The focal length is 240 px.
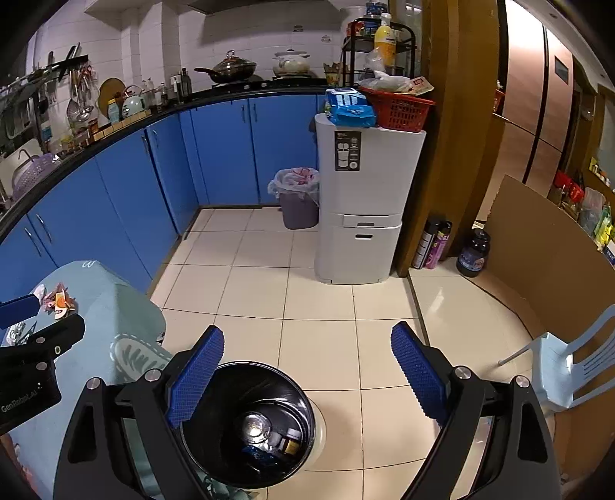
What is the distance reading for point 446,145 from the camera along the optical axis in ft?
2.099

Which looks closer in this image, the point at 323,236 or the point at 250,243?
the point at 323,236

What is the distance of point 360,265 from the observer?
1.001m

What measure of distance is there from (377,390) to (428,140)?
0.895 m

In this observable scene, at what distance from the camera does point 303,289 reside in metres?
1.065

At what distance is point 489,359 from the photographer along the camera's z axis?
707mm

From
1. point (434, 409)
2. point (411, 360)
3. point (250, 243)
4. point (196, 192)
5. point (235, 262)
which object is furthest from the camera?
point (196, 192)

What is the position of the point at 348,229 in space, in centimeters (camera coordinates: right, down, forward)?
(15.3, -11.9, 87.5)

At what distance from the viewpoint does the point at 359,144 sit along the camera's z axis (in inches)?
24.70

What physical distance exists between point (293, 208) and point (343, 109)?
2.538 feet

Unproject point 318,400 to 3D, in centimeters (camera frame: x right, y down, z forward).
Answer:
(3.8, 47.4, 70.3)

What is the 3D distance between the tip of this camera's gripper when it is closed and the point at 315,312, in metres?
0.863

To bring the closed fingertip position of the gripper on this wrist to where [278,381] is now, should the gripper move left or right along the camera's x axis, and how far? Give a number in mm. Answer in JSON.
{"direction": "left", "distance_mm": 52}

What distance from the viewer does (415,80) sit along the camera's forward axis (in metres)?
0.591

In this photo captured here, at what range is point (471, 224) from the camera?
39.09 inches

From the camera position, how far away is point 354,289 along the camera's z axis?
1058 millimetres

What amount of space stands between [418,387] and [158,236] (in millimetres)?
1319

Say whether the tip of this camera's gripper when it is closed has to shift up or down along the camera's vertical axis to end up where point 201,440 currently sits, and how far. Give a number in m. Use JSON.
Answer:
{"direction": "down", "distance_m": 0.290}

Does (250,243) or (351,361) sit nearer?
(351,361)

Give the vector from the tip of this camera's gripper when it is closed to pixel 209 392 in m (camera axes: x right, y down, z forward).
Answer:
(-0.181, 0.204, 0.230)

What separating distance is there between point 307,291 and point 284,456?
72.3 centimetres

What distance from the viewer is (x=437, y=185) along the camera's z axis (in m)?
0.788

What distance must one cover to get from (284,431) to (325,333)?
48.0 centimetres

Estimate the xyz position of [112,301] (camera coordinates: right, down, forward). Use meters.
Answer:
(-0.307, 0.063, 0.273)

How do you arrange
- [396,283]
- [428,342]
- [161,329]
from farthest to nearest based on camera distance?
[396,283] > [428,342] > [161,329]

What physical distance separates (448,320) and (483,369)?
0.277m

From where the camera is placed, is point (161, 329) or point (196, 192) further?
point (196, 192)
